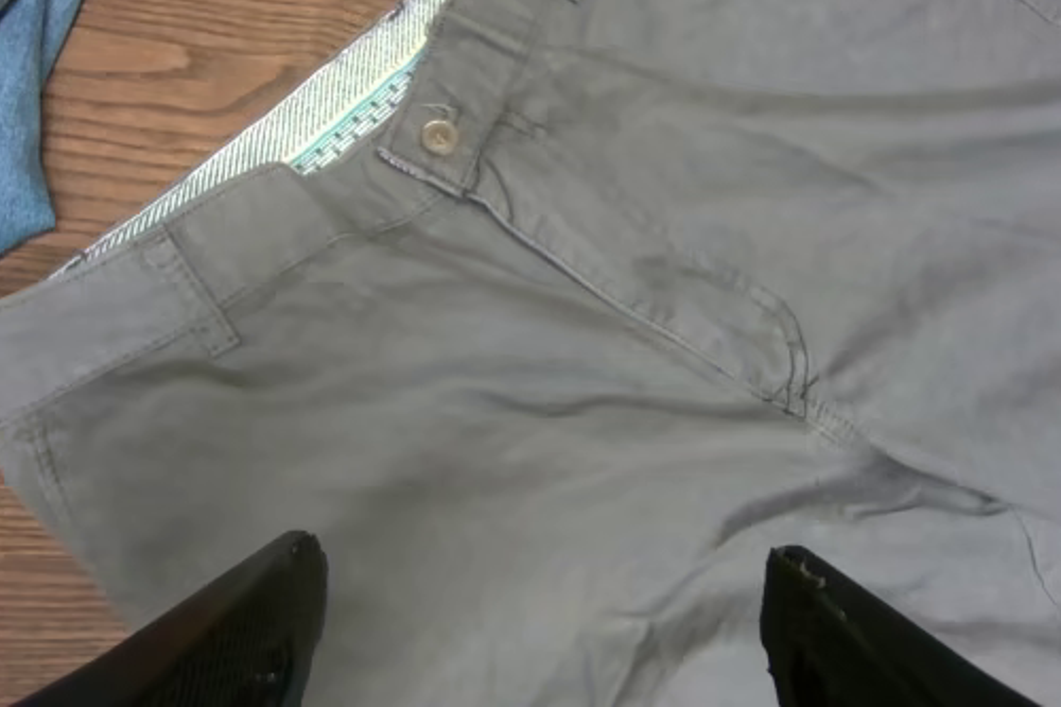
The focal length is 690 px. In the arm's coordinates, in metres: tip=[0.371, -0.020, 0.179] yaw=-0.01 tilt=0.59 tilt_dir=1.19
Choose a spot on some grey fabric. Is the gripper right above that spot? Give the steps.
Grey fabric: at (781, 296)
Where the gripper would land: (436, 452)
Error right in the image: about 0.154 m
Error up in the image: about 0.070 m
Image right, in the arm's axes = (cos(yaw), sin(yaw)) = (cos(-0.01), sin(-0.01)) = (1.000, -0.010)
Image up, in the arm's axes = (-sin(yaw), cos(yaw)) = (0.010, 1.000)
Move = error right * image right + error up * image up = 0.154 * (1.000, -0.010) + 0.070 * (0.010, 1.000) = (0.155, 0.068) m
Target = tip + move = (0.371, -0.020) + (0.155, 0.068) = (0.526, 0.048) m
Distance to move = sqrt(0.155^2 + 0.068^2) = 0.169 m
Lined up (within 0.02 m)? 0.169 >= 0.02, so no
